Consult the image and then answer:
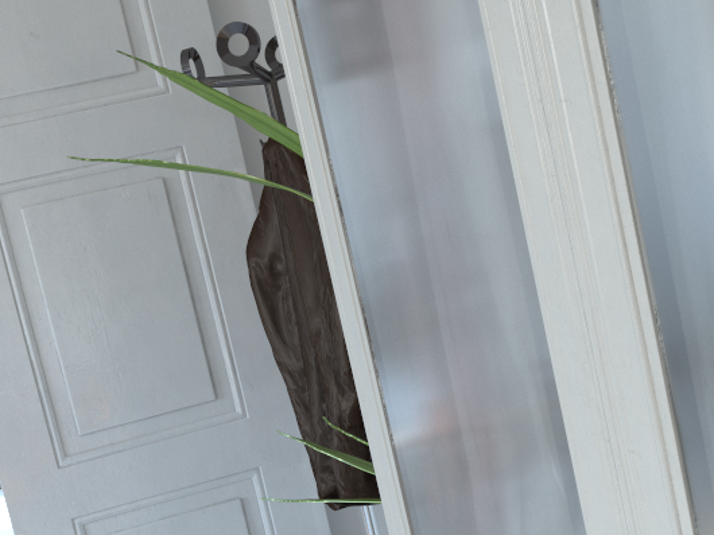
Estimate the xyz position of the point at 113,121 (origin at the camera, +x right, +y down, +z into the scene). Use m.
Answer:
(-0.51, -0.30, 2.52)

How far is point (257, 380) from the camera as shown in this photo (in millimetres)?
2608

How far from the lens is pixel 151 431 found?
255 centimetres

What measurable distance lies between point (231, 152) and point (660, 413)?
2.10 m

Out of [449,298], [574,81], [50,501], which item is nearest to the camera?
[574,81]

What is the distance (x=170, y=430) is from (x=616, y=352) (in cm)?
206

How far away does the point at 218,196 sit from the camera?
2.59 metres

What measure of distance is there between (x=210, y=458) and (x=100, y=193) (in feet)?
2.03

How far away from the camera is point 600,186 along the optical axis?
57cm

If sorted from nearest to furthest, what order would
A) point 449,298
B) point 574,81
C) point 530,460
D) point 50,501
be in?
point 574,81
point 50,501
point 530,460
point 449,298

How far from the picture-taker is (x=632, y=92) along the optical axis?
10.5 feet

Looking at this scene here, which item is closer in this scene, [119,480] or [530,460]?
[119,480]

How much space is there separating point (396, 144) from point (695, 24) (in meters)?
0.91

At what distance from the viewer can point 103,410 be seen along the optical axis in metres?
2.51

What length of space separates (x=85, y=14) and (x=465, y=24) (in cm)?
114

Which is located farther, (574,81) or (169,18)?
(169,18)

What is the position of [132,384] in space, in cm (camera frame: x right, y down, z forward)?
(-48, 25, 253)

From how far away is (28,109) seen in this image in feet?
8.15

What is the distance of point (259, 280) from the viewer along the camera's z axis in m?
2.31

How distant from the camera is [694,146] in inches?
114

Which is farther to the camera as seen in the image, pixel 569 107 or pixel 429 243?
pixel 429 243

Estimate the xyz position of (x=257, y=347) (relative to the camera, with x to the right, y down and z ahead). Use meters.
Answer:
(-0.22, 0.17, 2.61)

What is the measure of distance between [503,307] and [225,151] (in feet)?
3.21
